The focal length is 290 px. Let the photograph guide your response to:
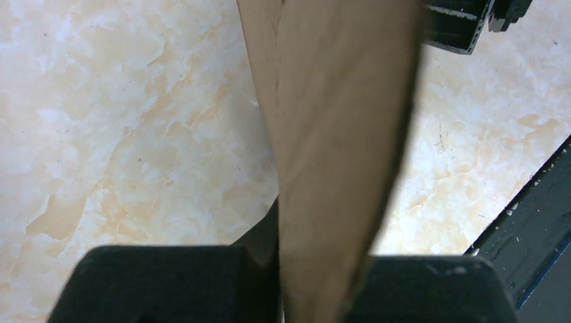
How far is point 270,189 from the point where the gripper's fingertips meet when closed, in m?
0.095

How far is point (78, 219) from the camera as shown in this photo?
0.213 meters

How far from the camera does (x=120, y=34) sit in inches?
9.38

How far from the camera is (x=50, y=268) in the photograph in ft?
0.673

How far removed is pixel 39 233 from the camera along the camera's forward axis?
8.15 inches

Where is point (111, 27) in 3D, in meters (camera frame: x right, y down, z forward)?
(-0.148, -0.111, 0.238)

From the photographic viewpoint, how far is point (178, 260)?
1.30 inches

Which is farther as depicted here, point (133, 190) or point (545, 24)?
point (545, 24)

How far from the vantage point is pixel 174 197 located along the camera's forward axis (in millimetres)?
228

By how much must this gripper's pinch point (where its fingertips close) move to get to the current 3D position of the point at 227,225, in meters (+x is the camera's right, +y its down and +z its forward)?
(-0.050, 0.032, 0.083)

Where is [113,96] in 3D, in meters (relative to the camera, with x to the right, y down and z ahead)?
(-0.141, -0.052, 0.230)

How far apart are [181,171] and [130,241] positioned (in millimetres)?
64

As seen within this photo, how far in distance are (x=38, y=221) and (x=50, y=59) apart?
125 mm

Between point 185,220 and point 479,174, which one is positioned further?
point 479,174

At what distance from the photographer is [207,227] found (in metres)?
0.229

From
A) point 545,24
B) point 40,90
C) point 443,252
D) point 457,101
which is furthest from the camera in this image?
point 545,24

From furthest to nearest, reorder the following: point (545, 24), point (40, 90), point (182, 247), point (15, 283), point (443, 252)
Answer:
point (545, 24) > point (443, 252) > point (40, 90) > point (15, 283) > point (182, 247)

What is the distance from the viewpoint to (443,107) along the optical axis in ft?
0.944

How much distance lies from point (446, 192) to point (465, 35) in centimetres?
14.6

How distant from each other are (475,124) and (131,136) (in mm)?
320

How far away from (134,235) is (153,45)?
0.156 meters

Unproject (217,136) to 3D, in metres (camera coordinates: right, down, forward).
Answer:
(-0.061, -0.020, 0.241)

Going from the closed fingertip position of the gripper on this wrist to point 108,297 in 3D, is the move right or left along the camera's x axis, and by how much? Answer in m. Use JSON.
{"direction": "left", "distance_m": 0.019}

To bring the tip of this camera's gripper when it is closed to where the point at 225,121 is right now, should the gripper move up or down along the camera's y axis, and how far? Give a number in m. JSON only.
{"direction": "up", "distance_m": 0.053}

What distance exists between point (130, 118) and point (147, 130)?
16 mm

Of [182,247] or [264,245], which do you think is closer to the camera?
[182,247]

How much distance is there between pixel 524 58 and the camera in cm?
31.7
